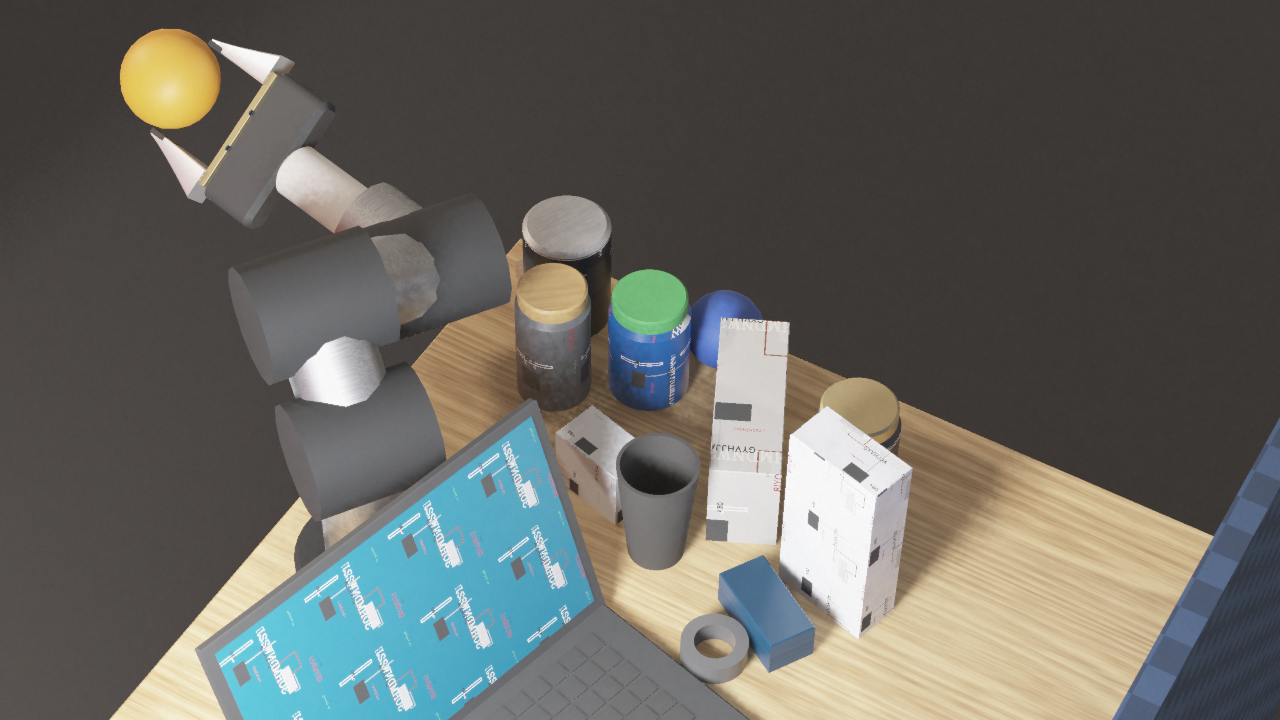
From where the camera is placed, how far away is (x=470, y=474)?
1.98 m

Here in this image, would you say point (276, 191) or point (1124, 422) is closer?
point (276, 191)

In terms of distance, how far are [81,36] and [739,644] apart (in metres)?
1.95

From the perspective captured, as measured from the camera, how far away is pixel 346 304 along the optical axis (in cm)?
197.1

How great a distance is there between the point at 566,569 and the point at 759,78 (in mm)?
1701

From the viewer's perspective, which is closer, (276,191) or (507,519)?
(507,519)

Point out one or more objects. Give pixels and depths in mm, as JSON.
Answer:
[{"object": "box", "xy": [748, 431], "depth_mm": 2126}]

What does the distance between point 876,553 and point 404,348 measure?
1392mm

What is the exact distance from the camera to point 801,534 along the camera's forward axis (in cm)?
207.8

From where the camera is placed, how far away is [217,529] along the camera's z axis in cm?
314.2

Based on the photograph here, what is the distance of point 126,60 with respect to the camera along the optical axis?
2.19 metres

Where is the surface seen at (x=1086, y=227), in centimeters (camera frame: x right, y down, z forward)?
(57.4, -17.0, 348.7)

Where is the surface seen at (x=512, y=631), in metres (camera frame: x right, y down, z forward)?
(-0.096, 0.205, 2.047)

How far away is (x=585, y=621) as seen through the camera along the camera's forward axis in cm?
209.6

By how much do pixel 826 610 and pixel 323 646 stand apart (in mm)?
416

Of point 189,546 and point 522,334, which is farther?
point 189,546

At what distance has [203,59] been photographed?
2.19 meters

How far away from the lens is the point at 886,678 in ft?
6.82
